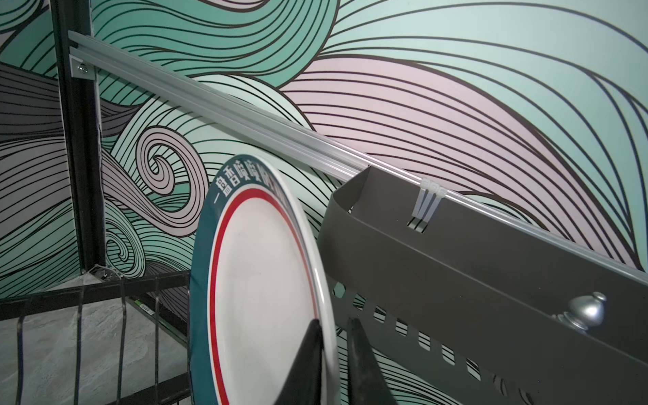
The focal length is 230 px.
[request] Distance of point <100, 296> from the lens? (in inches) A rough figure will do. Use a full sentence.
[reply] Point <100, 296> sits 8 inches from the camera.
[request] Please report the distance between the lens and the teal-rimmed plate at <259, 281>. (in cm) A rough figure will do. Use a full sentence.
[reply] Looking through the camera, the teal-rimmed plate at <259, 281> is about 15 centimetres away.
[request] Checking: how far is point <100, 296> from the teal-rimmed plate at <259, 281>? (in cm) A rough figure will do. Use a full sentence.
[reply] As the crow flies, point <100, 296> to the teal-rimmed plate at <259, 281> is 16 centimetres.
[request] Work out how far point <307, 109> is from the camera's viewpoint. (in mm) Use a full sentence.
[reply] Point <307, 109> is at a depth of 270 millimetres.
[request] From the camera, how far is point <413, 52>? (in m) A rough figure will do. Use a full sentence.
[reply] Point <413, 52> has a depth from the camera of 0.21 metres.
